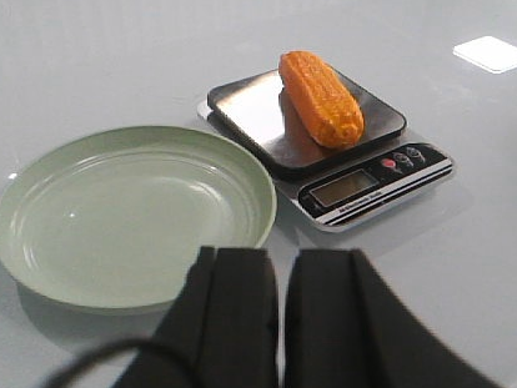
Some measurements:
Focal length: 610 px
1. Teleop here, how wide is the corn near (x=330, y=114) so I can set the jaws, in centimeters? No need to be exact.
I'd put it at 4 centimeters.
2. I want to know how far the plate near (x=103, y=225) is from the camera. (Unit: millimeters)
450 millimeters or so.
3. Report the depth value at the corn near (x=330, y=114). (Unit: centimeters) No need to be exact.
47 centimeters, roughly.
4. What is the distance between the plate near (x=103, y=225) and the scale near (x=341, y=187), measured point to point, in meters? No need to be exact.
My estimate is 0.18 meters.
